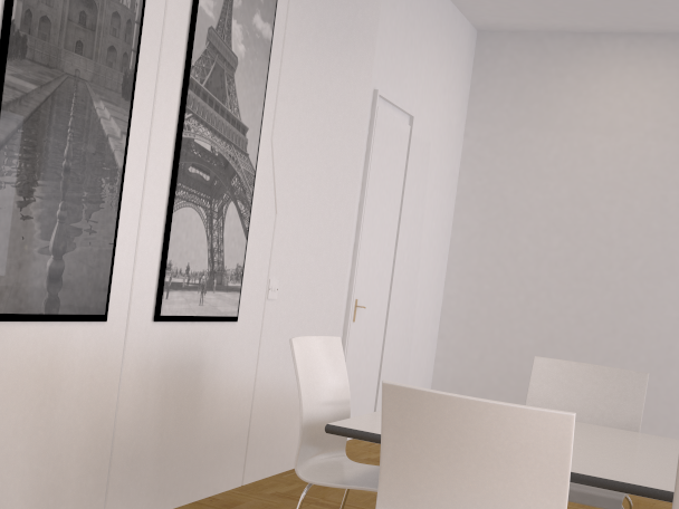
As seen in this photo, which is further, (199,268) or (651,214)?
(651,214)

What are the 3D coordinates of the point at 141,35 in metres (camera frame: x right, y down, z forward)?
(-0.78, -0.86, 3.86)

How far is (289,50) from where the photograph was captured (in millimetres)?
5145

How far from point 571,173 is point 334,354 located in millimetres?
5429

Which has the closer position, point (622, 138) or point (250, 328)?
point (250, 328)

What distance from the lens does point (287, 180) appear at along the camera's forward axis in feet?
17.4

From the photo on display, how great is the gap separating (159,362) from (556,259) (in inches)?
206

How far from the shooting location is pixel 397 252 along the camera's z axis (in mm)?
7597

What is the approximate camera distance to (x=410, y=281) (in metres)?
8.10

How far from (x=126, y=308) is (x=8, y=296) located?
0.76 m

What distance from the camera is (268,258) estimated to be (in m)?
5.18

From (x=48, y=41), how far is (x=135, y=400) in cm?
156

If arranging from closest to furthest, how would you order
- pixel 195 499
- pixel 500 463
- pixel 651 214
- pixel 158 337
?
pixel 500 463, pixel 158 337, pixel 195 499, pixel 651 214

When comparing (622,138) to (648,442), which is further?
(622,138)

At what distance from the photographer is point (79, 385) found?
3.73 m

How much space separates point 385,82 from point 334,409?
377cm

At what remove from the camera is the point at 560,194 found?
8766 millimetres

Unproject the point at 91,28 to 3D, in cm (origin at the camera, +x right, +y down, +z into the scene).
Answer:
(-90, -82, 354)

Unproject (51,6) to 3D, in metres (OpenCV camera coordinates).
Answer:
(-0.98, -0.84, 3.33)

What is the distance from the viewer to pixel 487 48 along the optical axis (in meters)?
9.08

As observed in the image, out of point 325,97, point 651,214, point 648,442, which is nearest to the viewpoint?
point 648,442

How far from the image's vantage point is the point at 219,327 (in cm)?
474

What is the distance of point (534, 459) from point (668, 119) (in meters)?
6.70
